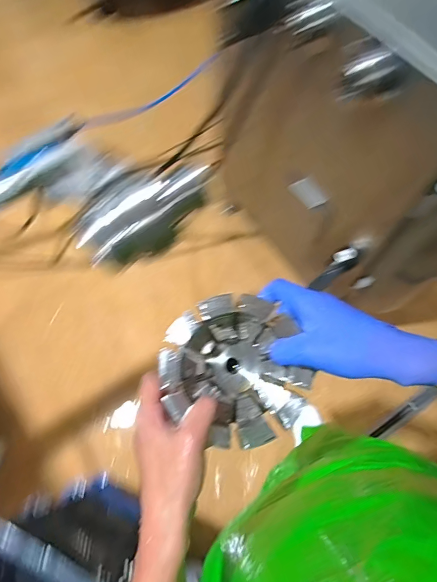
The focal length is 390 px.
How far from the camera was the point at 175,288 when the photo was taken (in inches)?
65.02

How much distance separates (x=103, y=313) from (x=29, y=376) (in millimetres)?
358

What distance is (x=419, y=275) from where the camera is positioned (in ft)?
4.90

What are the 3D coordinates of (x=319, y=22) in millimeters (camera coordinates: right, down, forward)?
(169, -450, 647)

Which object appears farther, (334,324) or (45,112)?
(45,112)

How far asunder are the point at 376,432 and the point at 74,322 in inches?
48.08

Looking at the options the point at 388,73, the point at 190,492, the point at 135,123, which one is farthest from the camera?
the point at 135,123

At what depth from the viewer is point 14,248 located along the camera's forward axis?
146.4 centimetres

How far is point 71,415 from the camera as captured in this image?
148.0 centimetres

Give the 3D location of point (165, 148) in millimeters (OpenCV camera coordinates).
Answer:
(-150, -404, 1090)

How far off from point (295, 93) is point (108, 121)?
1.950 ft

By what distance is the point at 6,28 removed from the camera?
72.82 inches

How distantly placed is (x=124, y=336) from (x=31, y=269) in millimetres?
448

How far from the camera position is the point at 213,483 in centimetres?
133.8

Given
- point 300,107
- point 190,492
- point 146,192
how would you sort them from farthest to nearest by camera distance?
point 300,107 → point 146,192 → point 190,492

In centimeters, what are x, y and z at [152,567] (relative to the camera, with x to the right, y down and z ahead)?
(-4.8, 20.2, 28.2)

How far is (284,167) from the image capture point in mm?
1432

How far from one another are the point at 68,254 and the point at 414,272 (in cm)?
136.4

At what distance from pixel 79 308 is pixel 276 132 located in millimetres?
1011

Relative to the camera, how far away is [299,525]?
1.204 feet

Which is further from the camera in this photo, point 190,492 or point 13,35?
point 13,35

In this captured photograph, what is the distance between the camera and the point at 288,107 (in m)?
1.26
